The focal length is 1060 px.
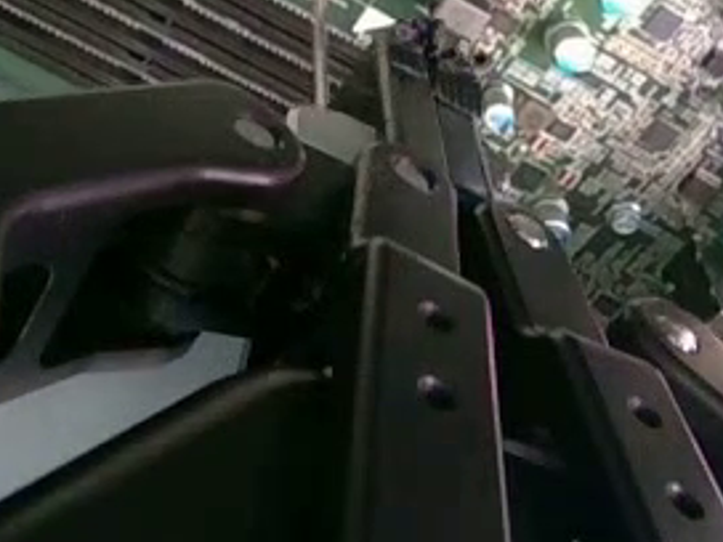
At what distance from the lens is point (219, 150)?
104mm

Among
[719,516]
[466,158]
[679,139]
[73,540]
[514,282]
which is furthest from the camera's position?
[679,139]

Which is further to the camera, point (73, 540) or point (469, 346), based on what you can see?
point (469, 346)

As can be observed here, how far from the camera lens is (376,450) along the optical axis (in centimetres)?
7.6

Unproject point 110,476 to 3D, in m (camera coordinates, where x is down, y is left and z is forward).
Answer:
(0.014, 0.017, 0.073)

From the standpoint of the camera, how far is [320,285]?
0.110 m

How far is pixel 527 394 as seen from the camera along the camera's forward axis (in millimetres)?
104

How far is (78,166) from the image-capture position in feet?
0.301

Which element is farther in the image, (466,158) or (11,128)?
(466,158)

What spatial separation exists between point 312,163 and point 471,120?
0.123 feet

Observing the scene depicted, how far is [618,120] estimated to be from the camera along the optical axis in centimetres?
22.4

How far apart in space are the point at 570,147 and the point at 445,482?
16.3 centimetres

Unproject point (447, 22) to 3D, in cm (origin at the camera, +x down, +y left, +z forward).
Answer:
(-4.9, -1.7, 20.3)

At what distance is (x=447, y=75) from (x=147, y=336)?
70 mm

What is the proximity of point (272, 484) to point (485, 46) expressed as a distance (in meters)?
0.151

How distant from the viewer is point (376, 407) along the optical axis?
0.080m

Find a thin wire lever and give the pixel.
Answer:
(320, 19)

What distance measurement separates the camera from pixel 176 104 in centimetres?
10.7
